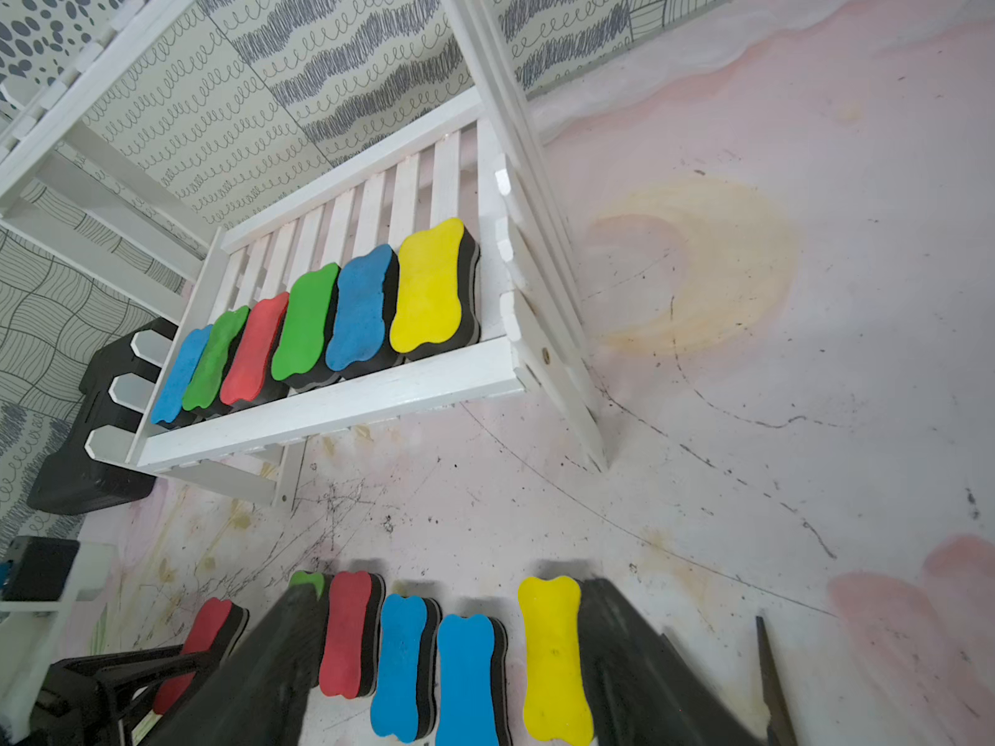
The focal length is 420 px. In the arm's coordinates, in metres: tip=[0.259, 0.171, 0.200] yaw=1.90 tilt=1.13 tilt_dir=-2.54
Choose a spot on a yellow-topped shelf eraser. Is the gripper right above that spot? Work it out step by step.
Yellow-topped shelf eraser: at (435, 324)
Where the gripper would land: (612, 642)
Offset right in the picture ≈ -0.024 m
Offset up in the picture ≈ 0.108 m
Picture right, in the arm's axes = (cos(yaw), sin(yaw)) = (cos(1.90), sin(1.90)) = (-0.323, 0.946)
Picture up, in the arm's axes = (-sin(yaw), cos(yaw)) = (-0.946, -0.323)
Move = offset right * picture right + offset up * picture up = -0.024 * (-0.323, 0.946) + 0.108 * (-0.946, -0.323) = (-0.094, -0.058) m
New position = tip + move = (0.259, 0.171) + (-0.094, -0.058) = (0.165, 0.113) m
Length of the move = sqrt((-0.094)^2 + (-0.058)^2) = 0.110 m
Lined up (within 0.02 m)? 0.110 >= 0.02, so no
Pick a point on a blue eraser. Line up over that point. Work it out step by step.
Blue eraser: at (165, 415)
Where the gripper would land: (612, 642)
Offset right in the picture ≈ -0.234 m
Offset up in the picture ≈ 0.116 m
Picture right, in the arm's axes = (cos(yaw), sin(yaw)) = (cos(1.90), sin(1.90)) = (-0.323, 0.946)
Picture up, in the arm's axes = (-sin(yaw), cos(yaw)) = (-0.946, -0.323)
Move = offset right * picture right + offset up * picture up = -0.234 * (-0.323, 0.946) + 0.116 * (-0.946, -0.323) = (-0.034, -0.259) m
New position = tip + move = (0.259, 0.171) + (-0.034, -0.259) = (0.225, -0.088) m
Length of the move = sqrt((-0.034)^2 + (-0.259)^2) = 0.261 m
Lined up already (within 0.02 m)? 0.261 >= 0.02, so no
